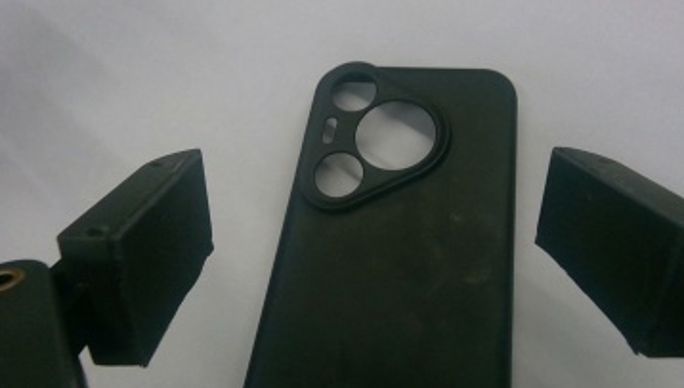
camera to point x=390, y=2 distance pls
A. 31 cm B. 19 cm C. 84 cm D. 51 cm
B
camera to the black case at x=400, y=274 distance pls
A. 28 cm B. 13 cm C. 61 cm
B
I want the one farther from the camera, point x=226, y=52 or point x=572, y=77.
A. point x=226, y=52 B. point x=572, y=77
A
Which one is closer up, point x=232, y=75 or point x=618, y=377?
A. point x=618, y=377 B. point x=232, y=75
A
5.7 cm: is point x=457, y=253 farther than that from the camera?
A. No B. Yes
B
